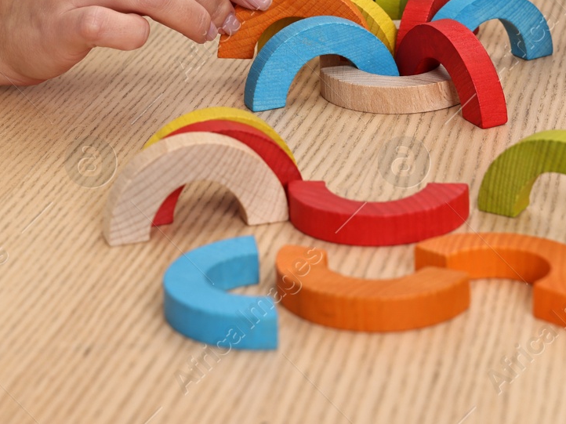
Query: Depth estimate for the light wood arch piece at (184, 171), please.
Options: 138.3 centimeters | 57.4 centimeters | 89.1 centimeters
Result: 57.4 centimeters
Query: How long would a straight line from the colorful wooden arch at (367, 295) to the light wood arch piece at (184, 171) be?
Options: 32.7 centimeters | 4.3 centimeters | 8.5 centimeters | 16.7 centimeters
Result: 8.5 centimeters
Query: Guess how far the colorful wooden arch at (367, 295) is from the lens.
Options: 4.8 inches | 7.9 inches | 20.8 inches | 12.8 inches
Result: 20.8 inches
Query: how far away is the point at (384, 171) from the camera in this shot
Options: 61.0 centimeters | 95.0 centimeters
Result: 61.0 centimeters
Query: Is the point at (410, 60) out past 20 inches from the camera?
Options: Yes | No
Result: Yes
